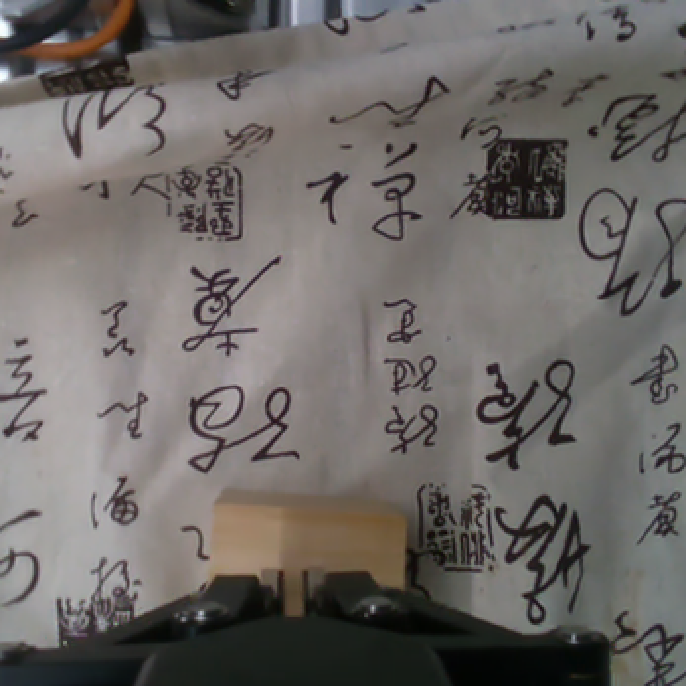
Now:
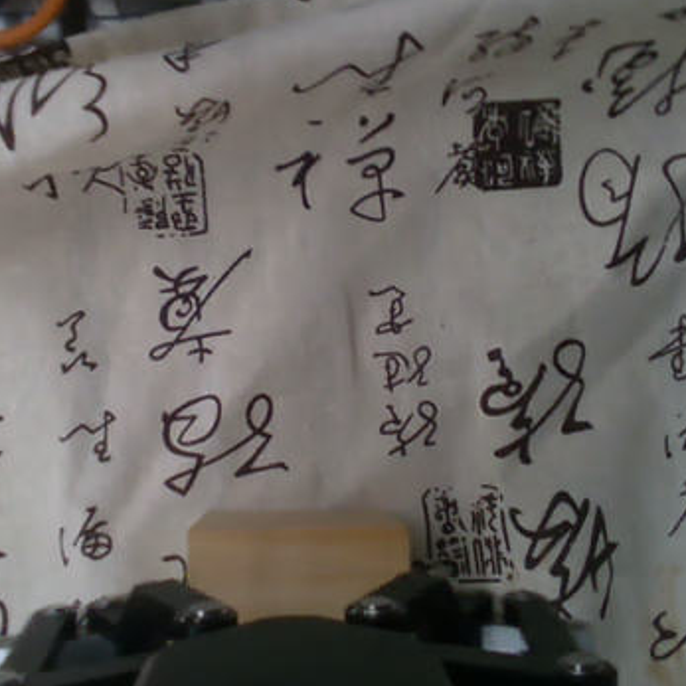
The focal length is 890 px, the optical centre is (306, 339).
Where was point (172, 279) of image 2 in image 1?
[207, 279]
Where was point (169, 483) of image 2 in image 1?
[192, 461]
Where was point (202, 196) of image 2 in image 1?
[239, 206]
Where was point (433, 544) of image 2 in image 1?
[425, 534]
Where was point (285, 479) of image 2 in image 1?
[296, 466]
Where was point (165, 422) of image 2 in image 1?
[192, 406]
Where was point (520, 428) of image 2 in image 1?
[511, 436]
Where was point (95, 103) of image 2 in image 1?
[155, 122]
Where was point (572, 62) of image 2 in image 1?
[580, 109]
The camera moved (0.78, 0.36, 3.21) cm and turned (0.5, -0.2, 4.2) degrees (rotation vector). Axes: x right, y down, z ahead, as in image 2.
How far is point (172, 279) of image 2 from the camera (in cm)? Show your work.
Same point in image 1: (207, 279)
Lens distortion: small
With the camera's turn undone = (207, 279) rotated by (-0.5, 0.2, -4.2) degrees = (206, 294)
Parallax in x = 206 - 172 = 34 px
Pixels from centre = 206 - 306 = -100 px
Depth = (focal length * move right - pixels from centre * move ahead) / parallax = (890 * 0.78 - (-100) * 3.21) / 34 = (694.2 - (-321)) / 34 = 1015.2 / 34 = 29.9 cm
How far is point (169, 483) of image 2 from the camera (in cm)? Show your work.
Same point in image 1: (192, 461)
Lens distortion: small
With the camera's turn undone = (192, 461) rotated by (-0.5, 0.2, -4.2) degrees = (205, 477)
Parallax in x = 205 - 169 = 36 px
Pixels from centre = 205 - 306 = -101 px
Depth = (focal length * move right - pixels from centre * move ahead) / parallax = (890 * 0.78 - (-101) * 3.21) / 36 = (694.2 - (-324.21)) / 36 = 1018.41 / 36 = 28.3 cm
